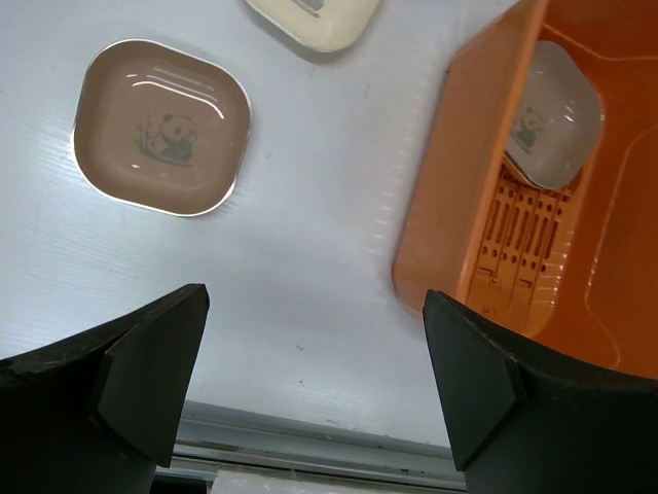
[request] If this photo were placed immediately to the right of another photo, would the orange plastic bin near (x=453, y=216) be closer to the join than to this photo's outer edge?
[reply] no
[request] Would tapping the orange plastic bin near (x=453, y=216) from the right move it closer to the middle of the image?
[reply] yes
